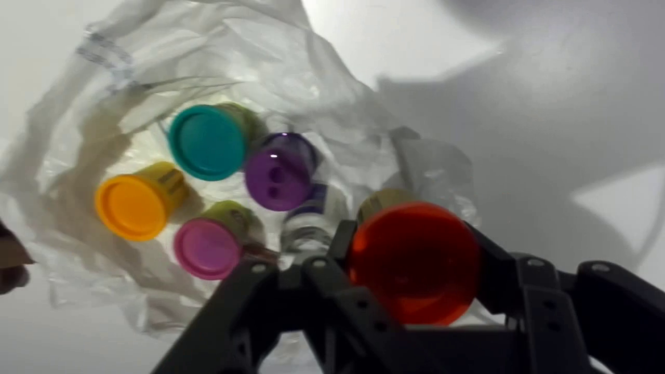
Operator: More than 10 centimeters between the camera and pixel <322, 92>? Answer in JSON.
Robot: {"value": true}
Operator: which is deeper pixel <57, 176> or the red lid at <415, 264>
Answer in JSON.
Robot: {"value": "pixel <57, 176>"}
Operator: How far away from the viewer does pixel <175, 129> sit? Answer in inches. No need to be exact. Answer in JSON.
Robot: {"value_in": 10}
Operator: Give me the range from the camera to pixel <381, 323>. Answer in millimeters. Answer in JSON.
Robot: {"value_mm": 89}
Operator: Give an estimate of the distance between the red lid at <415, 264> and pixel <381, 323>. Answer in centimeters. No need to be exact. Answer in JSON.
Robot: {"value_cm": 7}
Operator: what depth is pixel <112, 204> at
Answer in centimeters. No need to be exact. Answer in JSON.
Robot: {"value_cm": 28}
